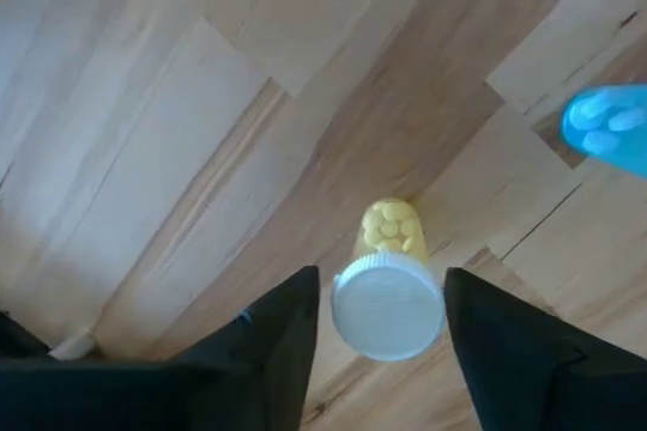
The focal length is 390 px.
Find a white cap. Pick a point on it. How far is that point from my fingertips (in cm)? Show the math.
Where the fingertips would meet: at (389, 286), depth ≈ 11.0 cm
White cap: at (387, 293), depth ≈ 8.8 cm
Ahead = object depth − fingertip depth = 8.8 − 11.0 = -2.2 cm
Right of the fingertips ≈ -0.2 cm
Down from the fingertips ≈ -0.2 cm
Distance = √(ahead² + right² + down²) = √((-2.2)² + (-0.2)² + (-0.2)²) = 2.2 cm
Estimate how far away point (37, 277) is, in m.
0.19
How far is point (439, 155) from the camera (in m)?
0.14
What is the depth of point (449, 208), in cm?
15.0
